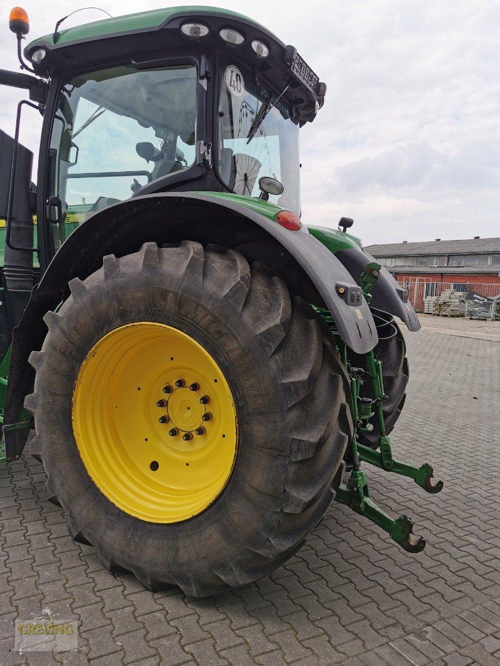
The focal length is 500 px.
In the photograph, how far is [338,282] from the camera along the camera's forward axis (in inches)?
80.5

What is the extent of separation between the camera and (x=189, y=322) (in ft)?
6.77

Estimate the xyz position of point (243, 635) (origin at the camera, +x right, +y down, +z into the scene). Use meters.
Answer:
(-0.02, 1.15, 1.92)

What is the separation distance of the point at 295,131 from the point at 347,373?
6.22 ft

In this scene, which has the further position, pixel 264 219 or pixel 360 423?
pixel 360 423

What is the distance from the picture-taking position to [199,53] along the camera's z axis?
2520 mm

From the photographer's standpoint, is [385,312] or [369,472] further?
[369,472]

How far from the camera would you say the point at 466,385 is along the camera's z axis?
7.45 meters

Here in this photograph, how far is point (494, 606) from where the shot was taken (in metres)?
2.18

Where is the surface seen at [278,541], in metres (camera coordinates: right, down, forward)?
(0.11, 0.80, 1.92)

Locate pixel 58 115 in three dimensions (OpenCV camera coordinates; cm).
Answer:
(-113, -128, 297)

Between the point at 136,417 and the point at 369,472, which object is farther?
the point at 369,472

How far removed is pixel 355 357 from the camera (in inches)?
127

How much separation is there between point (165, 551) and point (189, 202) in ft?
4.89

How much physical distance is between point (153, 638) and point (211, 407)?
93 cm

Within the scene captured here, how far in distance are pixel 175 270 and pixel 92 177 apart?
3.95ft

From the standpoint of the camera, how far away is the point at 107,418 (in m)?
2.47

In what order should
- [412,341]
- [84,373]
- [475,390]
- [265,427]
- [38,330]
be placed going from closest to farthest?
[265,427], [84,373], [38,330], [475,390], [412,341]

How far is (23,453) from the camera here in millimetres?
3805

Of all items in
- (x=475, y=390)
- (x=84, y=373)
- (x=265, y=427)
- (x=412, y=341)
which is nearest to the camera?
(x=265, y=427)

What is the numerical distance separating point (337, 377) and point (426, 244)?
4883 cm

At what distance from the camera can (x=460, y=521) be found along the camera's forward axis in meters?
3.01

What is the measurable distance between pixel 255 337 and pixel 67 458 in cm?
111
